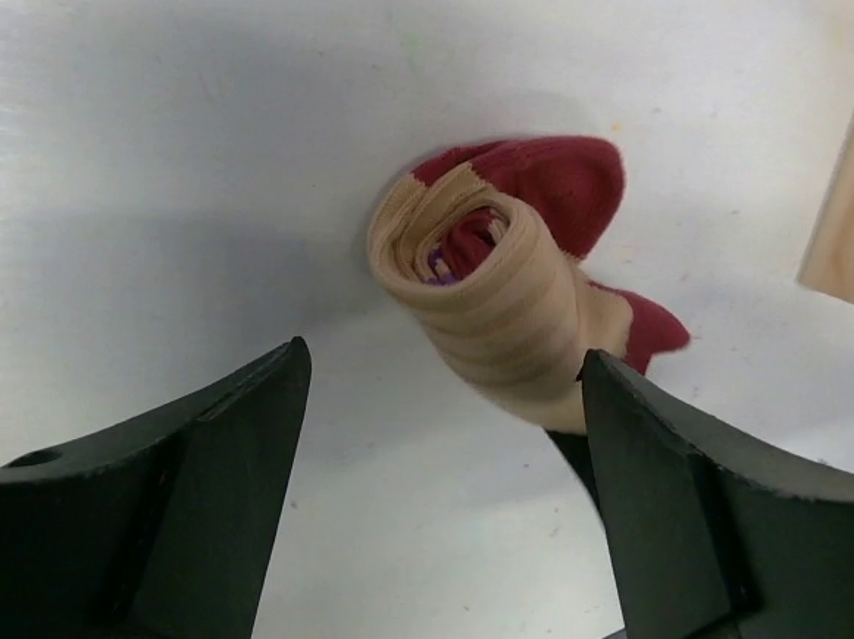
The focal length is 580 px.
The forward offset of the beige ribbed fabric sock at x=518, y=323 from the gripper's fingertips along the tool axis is 1.2 cm.
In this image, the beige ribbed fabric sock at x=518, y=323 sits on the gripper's right.
